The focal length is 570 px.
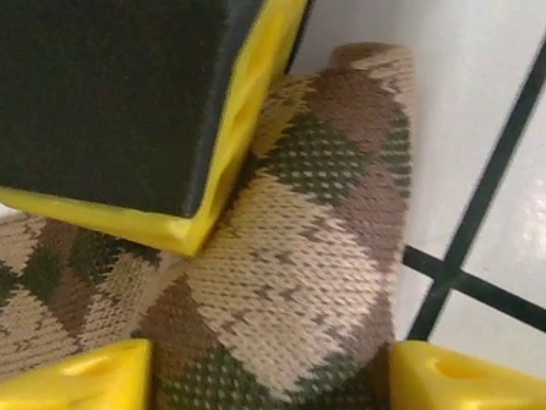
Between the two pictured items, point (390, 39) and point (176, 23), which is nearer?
point (176, 23)

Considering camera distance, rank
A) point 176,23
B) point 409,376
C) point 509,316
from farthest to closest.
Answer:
point 509,316 → point 409,376 → point 176,23

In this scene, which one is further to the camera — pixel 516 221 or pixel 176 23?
pixel 516 221

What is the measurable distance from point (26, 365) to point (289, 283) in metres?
0.08

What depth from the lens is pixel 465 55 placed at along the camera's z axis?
0.390ft

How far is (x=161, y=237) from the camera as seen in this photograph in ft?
0.26

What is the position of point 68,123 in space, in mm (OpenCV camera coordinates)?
(-25, -10, 70)

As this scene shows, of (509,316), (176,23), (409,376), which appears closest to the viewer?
(176,23)

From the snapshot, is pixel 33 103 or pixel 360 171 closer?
pixel 33 103

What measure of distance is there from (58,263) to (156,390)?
5.7 centimetres

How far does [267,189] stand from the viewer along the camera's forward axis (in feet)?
0.29

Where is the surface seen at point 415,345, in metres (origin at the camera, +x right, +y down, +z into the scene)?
(0.022, 0.021, 0.090)

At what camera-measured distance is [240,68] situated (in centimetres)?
6.5

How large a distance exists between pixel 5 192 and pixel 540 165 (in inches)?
3.76

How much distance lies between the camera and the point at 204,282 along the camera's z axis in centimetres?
8.9

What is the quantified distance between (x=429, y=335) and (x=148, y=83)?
0.08 metres

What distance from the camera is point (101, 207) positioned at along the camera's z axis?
80mm

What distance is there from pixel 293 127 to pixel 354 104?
1.1cm

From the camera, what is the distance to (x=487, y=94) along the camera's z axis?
0.12m

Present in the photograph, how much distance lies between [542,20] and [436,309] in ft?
0.20

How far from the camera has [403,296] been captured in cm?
11.5

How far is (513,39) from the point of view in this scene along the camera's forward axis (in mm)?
116

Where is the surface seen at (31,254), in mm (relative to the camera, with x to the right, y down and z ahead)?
(-58, 12, 136)
